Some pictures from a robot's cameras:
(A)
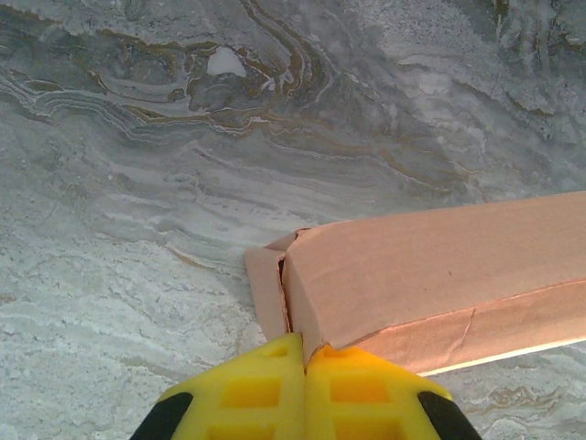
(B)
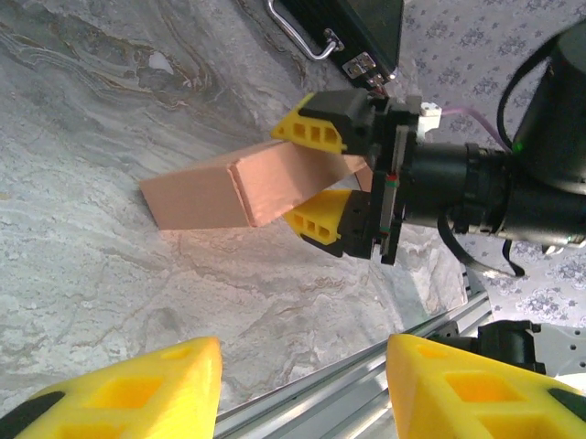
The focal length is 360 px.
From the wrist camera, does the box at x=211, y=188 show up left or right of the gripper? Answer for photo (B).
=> Left.
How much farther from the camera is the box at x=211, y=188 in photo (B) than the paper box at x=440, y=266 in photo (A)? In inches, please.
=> 4 inches.
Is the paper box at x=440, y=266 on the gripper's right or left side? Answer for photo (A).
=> Right.
